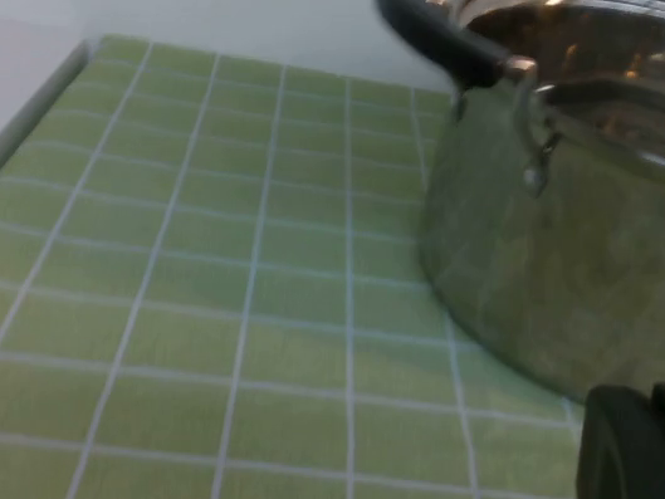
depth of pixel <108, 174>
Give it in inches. I'd say 17.6 in.
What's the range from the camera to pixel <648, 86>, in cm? Roughly 46.5 cm from the viewpoint.
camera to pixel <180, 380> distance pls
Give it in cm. I'd estimate 32.5 cm.
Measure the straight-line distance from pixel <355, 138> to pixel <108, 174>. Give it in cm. 17.2 cm
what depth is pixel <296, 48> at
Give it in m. 0.604 m, roughly.
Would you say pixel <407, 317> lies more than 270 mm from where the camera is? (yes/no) Yes
